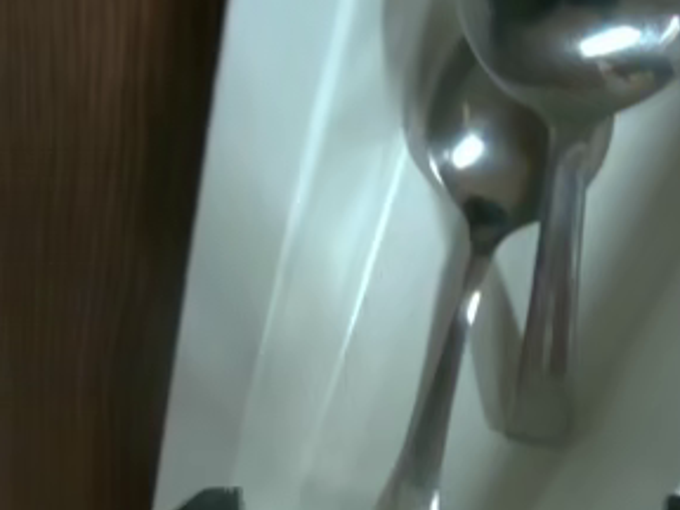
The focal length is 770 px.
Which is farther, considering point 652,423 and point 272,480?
point 272,480

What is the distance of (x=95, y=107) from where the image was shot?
218 mm

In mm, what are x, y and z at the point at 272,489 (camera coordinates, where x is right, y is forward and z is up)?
(-20, 250, -75)

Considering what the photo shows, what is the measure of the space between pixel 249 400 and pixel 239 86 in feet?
0.258

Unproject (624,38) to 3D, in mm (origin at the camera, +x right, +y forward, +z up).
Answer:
(42, 109, 32)

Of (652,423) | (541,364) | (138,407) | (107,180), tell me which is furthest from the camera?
(138,407)

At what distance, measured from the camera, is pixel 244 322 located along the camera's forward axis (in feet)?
0.570

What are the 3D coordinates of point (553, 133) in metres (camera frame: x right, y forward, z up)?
(0.046, 0.159, 0.026)

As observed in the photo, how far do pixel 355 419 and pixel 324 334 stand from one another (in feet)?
0.152

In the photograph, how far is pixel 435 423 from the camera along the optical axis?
0.235 m

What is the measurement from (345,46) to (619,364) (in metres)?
0.119

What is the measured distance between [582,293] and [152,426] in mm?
165

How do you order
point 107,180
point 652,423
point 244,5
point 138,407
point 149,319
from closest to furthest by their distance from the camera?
point 244,5 → point 652,423 → point 107,180 → point 149,319 → point 138,407

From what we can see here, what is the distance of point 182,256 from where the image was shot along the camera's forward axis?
0.774 ft

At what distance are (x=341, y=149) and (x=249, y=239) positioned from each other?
26 mm

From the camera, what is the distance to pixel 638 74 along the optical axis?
113mm

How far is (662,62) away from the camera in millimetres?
111

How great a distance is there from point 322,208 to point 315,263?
0.057ft

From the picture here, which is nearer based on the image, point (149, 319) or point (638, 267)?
point (638, 267)

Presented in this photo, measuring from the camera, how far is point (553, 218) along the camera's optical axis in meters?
0.172

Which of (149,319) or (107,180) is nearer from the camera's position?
(107,180)

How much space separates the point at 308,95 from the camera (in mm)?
139

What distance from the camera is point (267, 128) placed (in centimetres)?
14.6
